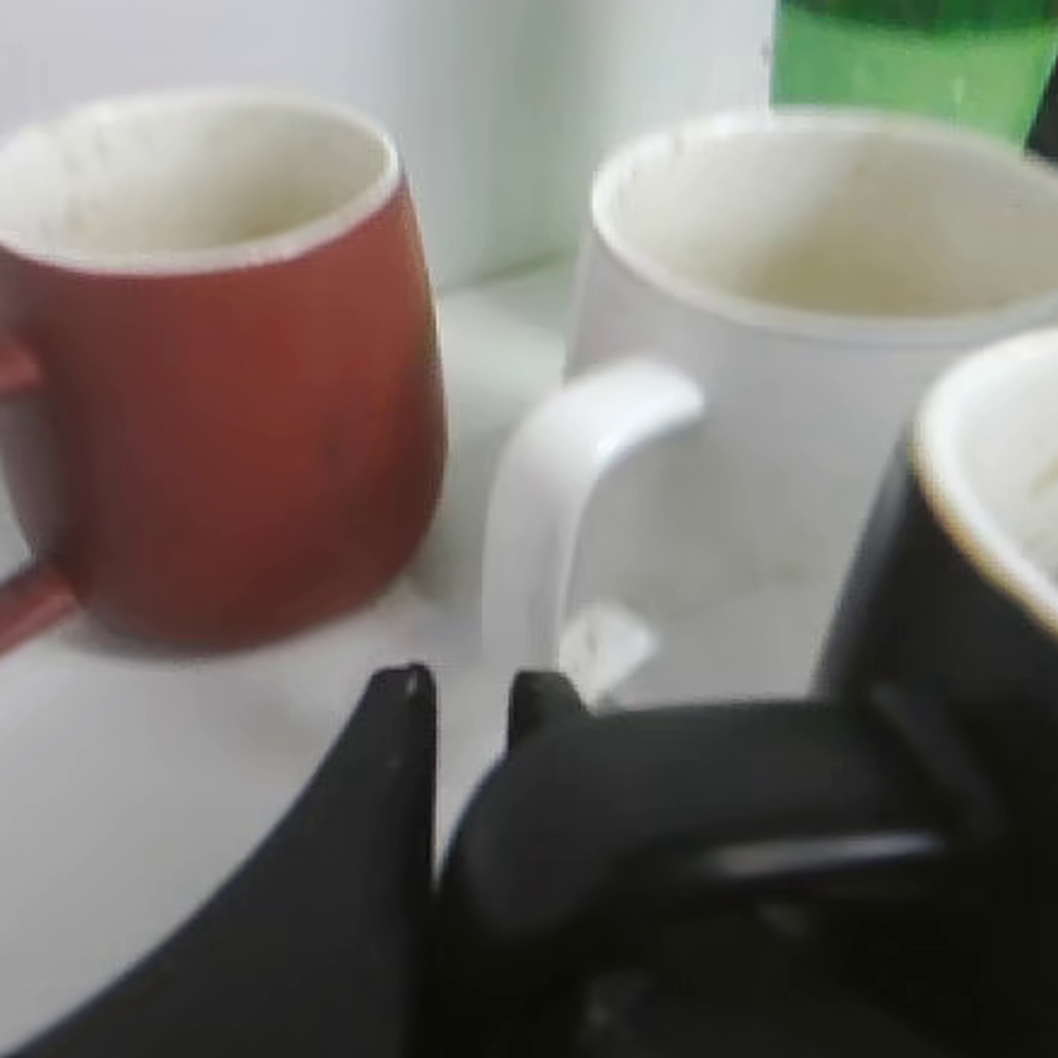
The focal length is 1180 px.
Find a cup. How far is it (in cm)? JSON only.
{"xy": [210, 345], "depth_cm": 19.2}
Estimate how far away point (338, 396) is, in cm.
20.7
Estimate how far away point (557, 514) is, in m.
0.167
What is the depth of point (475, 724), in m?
0.216
